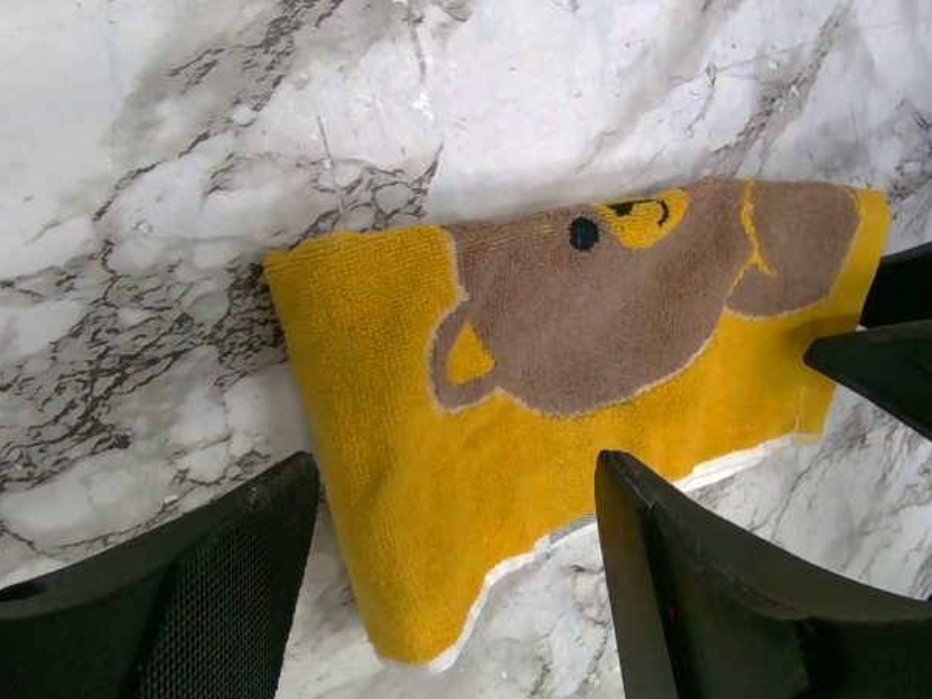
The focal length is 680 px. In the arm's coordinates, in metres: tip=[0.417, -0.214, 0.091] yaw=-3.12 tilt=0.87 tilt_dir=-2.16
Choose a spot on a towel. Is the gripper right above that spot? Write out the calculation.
Towel: pixel (512, 346)
Where the gripper would land: (374, 425)
Error right in the picture: about 0.050 m
Error up in the picture: about 0.016 m
Picture right, in the arm's axes = (cos(yaw), sin(yaw)) = (cos(-3.12), sin(-3.12)) = (-1.000, -0.022)
Picture up, in the arm's axes = (-sin(yaw), cos(yaw)) = (0.022, -1.000)
Move = error right * picture right + error up * picture up = 0.050 * (-1.000, -0.022) + 0.016 * (0.022, -1.000) = (-0.050, -0.017) m
Goal = tip + move = (0.417, -0.214) + (-0.050, -0.017) = (0.367, -0.231) m
Length of the move = sqrt((-0.050)^2 + (-0.017)^2) = 0.053 m
Lined up (within 0.02 m)? 0.053 >= 0.02, so no
